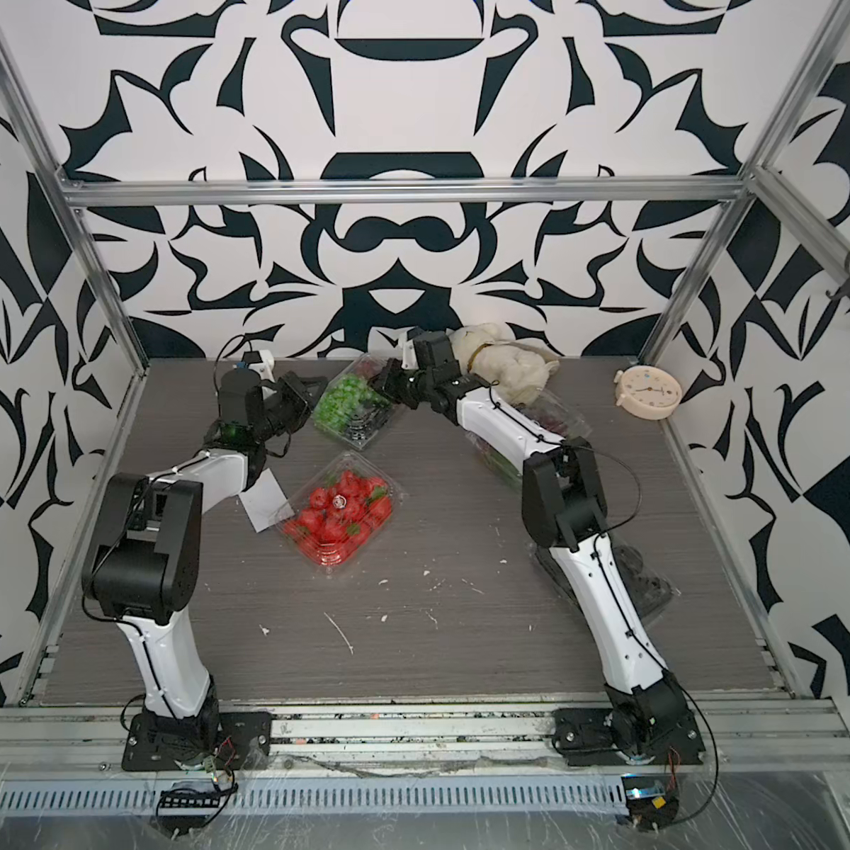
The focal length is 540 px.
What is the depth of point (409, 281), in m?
1.12
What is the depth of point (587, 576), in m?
0.68
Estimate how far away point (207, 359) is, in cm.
126.8
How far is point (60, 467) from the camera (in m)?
0.96
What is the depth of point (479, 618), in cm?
87.0
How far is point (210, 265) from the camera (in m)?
1.08
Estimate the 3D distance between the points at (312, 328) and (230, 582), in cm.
57.3
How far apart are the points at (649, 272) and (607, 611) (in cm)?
74.0
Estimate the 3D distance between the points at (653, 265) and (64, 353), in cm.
116.6
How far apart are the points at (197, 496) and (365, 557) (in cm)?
45.1
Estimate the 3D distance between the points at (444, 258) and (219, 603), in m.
0.77
